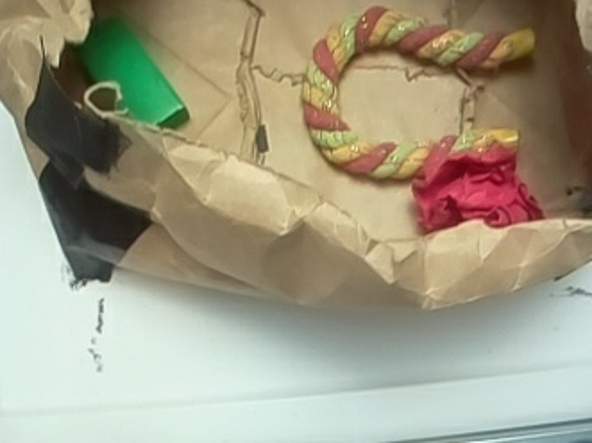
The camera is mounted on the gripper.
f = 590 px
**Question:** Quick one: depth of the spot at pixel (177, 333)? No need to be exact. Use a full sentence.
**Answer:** The spot at pixel (177, 333) appears at a camera distance of 28 cm.

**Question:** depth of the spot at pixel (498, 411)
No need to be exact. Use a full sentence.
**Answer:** From the lens, the spot at pixel (498, 411) is about 27 cm away.

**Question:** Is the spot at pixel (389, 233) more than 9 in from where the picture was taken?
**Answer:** Yes

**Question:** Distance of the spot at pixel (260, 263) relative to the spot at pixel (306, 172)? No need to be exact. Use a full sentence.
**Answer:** As the crow flies, the spot at pixel (306, 172) to the spot at pixel (260, 263) is 11 cm.

